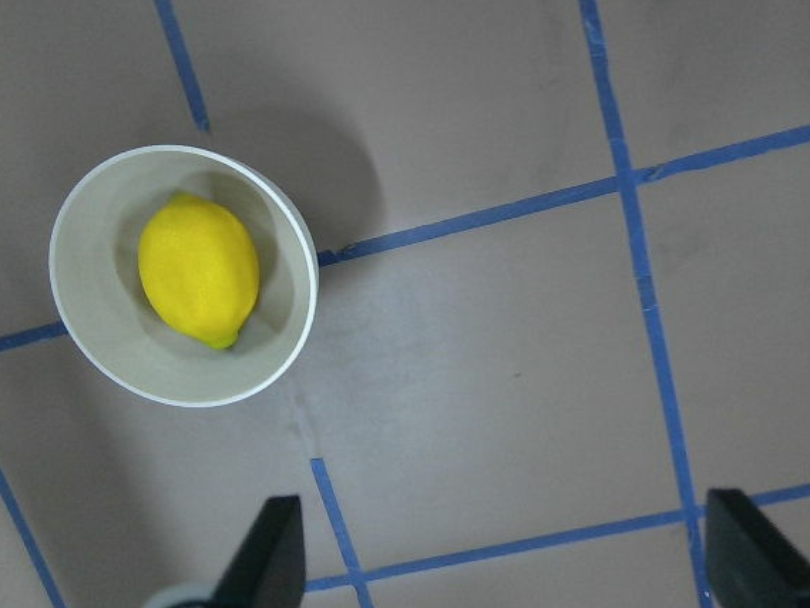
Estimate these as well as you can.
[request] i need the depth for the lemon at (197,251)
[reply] 37.4 cm
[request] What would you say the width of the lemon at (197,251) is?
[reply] 7.3 cm
